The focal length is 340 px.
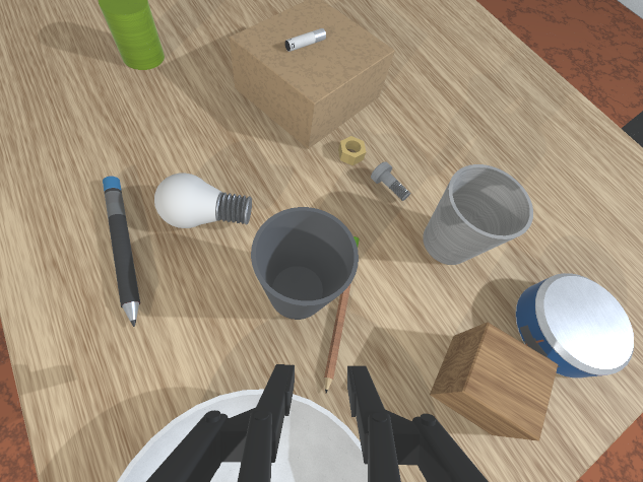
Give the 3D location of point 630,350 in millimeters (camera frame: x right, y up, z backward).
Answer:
(248, -88, -275)

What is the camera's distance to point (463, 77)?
1.498ft

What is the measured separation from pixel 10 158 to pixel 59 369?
0.682 feet

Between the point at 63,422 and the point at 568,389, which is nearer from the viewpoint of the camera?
the point at 63,422

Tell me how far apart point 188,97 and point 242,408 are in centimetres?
32.3

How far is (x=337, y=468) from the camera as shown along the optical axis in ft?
0.751

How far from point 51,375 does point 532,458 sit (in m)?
0.363

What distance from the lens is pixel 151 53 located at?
377mm

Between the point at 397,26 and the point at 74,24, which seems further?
the point at 397,26

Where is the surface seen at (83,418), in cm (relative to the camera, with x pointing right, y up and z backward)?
(-16.5, -12.3, -23.7)

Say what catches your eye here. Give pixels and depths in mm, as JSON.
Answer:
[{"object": "bolt", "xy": [389, 181], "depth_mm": 343}, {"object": "cup", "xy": [304, 260], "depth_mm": 294}, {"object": "marker", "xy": [121, 249], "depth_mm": 279}, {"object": "can", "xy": [575, 326], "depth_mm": 278}, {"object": "block", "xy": [496, 383], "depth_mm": 230}, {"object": "bulb", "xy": [198, 202], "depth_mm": 278}]

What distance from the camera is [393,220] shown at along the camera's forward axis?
34.2 centimetres

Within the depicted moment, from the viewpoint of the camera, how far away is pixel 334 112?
354 mm

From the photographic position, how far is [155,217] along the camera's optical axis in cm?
31.0

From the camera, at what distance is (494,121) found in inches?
16.79

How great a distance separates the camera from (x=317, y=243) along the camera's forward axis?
10.54 inches

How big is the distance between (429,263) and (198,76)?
1.083ft
